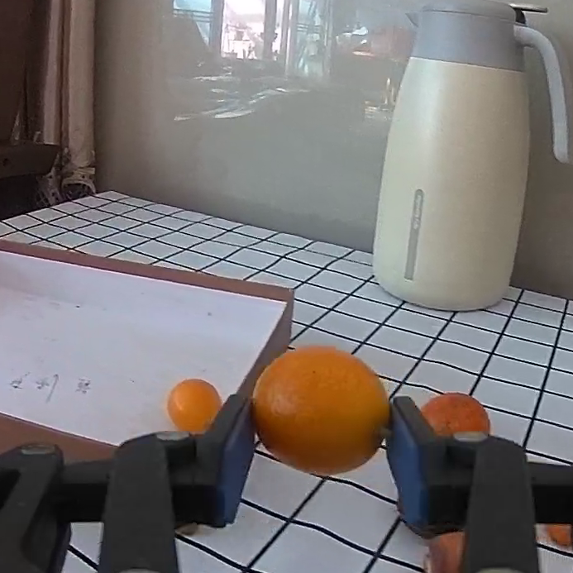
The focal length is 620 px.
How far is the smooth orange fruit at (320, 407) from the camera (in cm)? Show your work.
Actual size ≈ 2.9 cm
Endpoints: (292, 465), (347, 354)
Size in the image = √((347 - 292)² + (465 - 354)²) = 124 px
Depth = focal length · actual size / size in the image = 620 · 2.9 / 124 = 14.5 cm
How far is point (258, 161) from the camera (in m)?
0.76
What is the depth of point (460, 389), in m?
0.42
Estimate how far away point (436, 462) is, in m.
0.10
